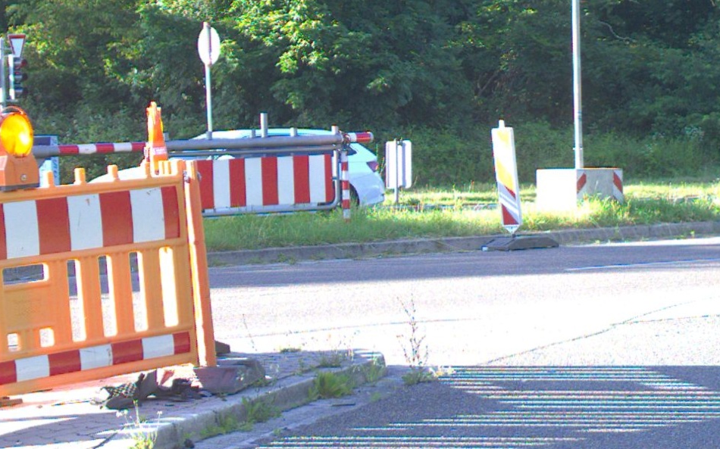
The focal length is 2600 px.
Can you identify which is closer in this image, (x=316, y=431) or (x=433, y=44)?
(x=316, y=431)

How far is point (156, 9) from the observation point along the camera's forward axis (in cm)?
6049

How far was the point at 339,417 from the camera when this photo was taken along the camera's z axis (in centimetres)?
1256

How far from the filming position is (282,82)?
2230 inches

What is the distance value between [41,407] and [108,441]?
150 centimetres

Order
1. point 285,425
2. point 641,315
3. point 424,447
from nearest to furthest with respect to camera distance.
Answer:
point 424,447 → point 285,425 → point 641,315

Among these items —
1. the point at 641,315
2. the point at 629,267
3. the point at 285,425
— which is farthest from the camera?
the point at 629,267

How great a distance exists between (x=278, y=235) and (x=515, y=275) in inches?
158

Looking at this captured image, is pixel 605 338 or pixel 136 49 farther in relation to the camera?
pixel 136 49

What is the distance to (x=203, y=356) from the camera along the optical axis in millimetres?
12613

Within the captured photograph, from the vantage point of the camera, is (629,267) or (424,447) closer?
(424,447)

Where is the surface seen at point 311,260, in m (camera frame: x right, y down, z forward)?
(-0.49, 0.36, 25.96)

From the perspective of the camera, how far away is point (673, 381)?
549 inches

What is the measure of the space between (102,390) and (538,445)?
2.78m

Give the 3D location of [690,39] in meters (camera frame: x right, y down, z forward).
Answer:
(8.34, -4.64, 65.39)

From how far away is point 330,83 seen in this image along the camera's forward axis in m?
55.9

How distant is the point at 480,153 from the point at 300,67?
14.3ft

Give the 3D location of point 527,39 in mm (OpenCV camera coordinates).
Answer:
(3894, -4261, 60012)

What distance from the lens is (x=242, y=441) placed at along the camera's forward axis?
11621 mm

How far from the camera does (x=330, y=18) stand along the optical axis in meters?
54.9

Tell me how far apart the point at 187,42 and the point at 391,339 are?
40825 mm

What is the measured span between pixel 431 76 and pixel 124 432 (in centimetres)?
4528

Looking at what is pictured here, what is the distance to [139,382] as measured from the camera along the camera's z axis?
44.6ft
